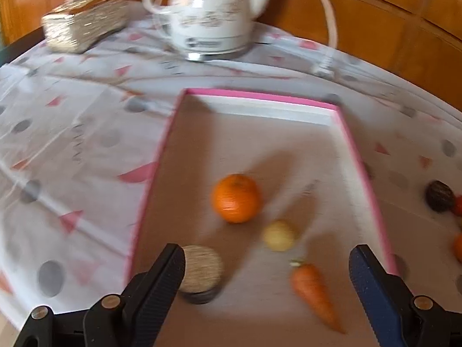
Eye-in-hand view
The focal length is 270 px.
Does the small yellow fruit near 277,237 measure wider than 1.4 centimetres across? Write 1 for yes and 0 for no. 1
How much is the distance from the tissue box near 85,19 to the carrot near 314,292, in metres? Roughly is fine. It comes to 0.58 metres.
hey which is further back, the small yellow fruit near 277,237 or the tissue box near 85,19 The tissue box is the more distant one.
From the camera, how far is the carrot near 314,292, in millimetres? Roughly 172 millimetres from the viewpoint.
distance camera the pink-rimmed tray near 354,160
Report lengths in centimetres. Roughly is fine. The pink-rimmed tray near 354,160 sits about 26 centimetres away.
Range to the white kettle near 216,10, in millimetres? The camera is 353 millimetres from the white kettle near 216,10.
